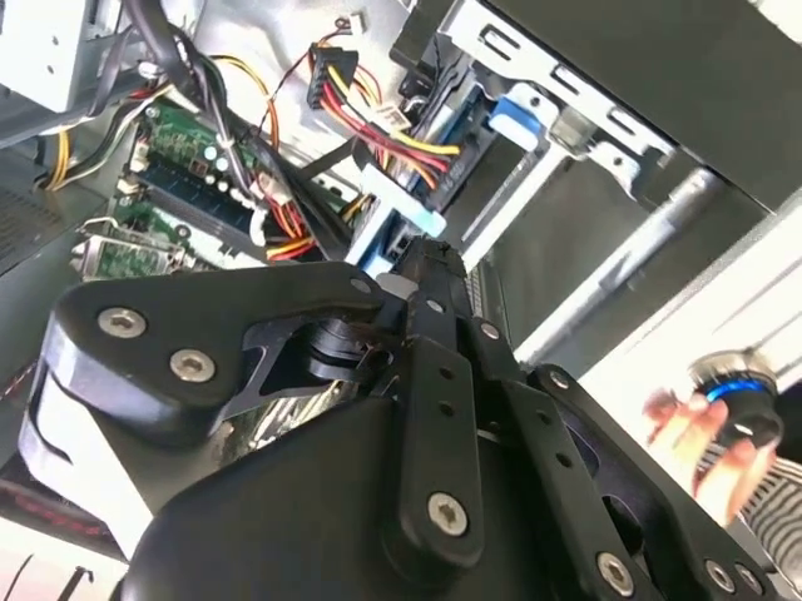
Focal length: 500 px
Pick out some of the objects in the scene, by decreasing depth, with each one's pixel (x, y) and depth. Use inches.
1. green circuit board: [114, 262]; 15.0 in
2. green circuit board: [142, 215]; 14.1 in
3. multicolored wire bundle: [52, 182]; 13.0 in
4. green circuit board: [174, 134]; 12.6 in
5. multicolored wire bundle: [288, 218]; 11.8 in
6. black power connector: [345, 61]; 7.1 in
7. multicolored wire bundle: [425, 158]; 6.9 in

